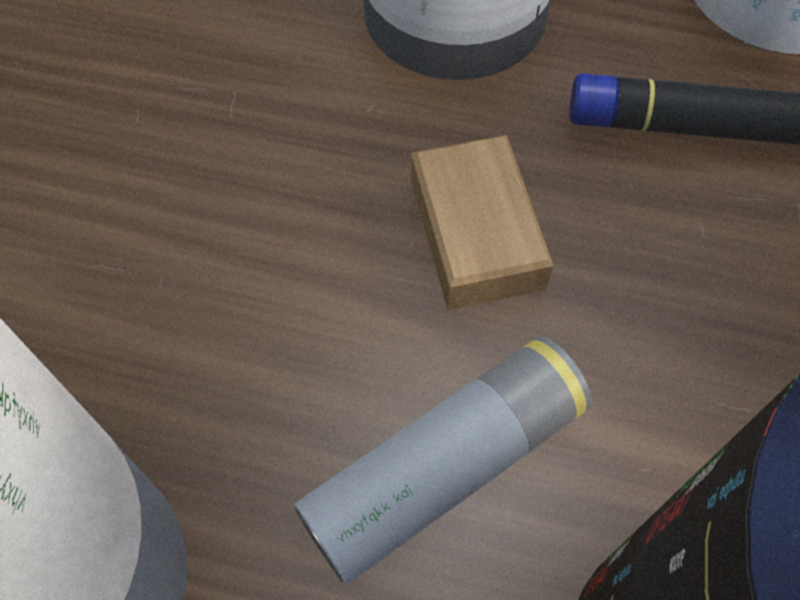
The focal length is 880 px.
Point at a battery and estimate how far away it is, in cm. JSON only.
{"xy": [443, 457], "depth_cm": 19.1}
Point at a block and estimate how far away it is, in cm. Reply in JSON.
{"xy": [479, 222], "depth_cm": 22.5}
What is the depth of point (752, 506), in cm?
8.8
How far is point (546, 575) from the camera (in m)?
0.20
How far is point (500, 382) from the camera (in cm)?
20.0
